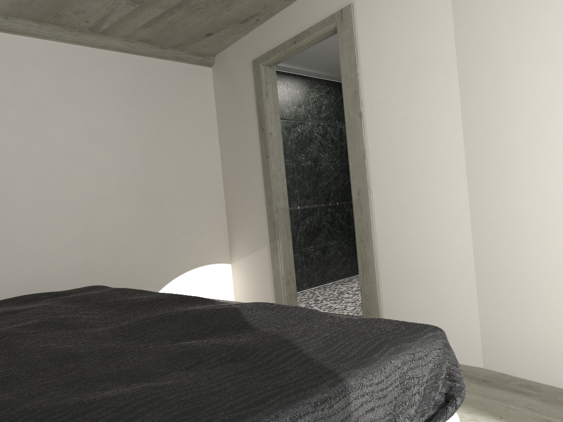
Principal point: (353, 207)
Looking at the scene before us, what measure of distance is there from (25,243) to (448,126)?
3429 millimetres

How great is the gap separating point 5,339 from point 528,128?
247cm

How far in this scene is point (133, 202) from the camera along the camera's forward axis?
4.53 meters

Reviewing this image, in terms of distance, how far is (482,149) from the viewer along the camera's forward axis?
2858 millimetres

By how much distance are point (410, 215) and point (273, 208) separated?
1688 millimetres

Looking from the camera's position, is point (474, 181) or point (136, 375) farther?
point (474, 181)

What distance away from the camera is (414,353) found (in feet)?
3.71

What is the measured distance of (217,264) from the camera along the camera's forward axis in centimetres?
519

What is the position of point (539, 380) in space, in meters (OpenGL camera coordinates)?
(1.04, -0.97, -2.70)

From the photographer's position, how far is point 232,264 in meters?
5.31

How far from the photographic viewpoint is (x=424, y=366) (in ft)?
3.73

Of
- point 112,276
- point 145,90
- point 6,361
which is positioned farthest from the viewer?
point 145,90

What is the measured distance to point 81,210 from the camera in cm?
418

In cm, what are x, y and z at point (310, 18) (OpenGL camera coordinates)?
(-34, 150, -383)

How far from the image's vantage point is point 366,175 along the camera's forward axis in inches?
136

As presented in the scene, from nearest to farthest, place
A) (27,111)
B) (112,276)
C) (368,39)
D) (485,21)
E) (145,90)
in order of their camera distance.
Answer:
1. (485,21)
2. (368,39)
3. (27,111)
4. (112,276)
5. (145,90)

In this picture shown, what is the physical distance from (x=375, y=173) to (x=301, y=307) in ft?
6.34

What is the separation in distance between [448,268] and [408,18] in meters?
1.65

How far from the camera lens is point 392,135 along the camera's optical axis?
10.8 ft

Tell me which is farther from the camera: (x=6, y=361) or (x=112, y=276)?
(x=112, y=276)

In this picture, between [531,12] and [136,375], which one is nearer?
[136,375]

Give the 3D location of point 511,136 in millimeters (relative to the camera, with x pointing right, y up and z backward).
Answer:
(887, 399, -2705)

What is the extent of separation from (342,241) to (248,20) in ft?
11.0
